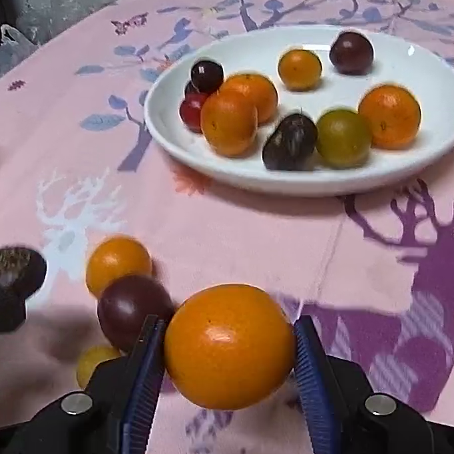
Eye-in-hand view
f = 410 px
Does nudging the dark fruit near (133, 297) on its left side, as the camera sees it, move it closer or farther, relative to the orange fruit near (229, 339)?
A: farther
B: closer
B
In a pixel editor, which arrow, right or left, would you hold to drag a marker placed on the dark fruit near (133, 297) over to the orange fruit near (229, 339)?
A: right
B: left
A
